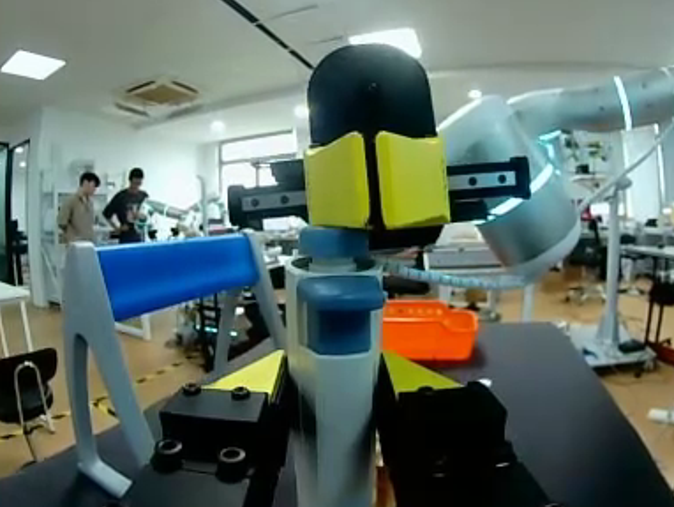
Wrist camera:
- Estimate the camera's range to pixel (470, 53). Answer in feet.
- 10.8 ft
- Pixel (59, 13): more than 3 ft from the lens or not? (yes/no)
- yes
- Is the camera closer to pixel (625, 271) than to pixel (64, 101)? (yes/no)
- no
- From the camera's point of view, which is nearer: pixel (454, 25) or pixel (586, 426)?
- pixel (586, 426)
